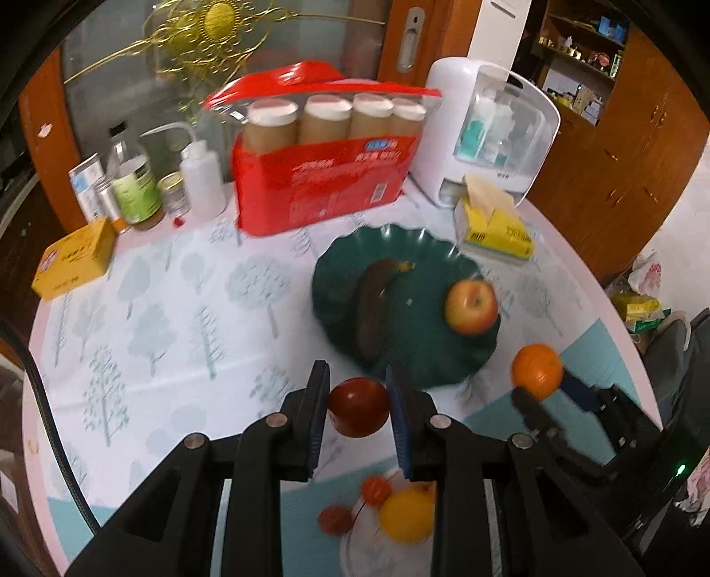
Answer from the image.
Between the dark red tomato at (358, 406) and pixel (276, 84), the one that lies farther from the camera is pixel (276, 84).
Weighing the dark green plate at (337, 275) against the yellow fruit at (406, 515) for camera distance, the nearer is the yellow fruit.
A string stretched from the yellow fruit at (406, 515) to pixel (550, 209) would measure 2.099m.
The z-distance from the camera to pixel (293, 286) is 0.340m.
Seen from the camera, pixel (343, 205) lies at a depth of 0.405m.
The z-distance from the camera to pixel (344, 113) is 0.269m.
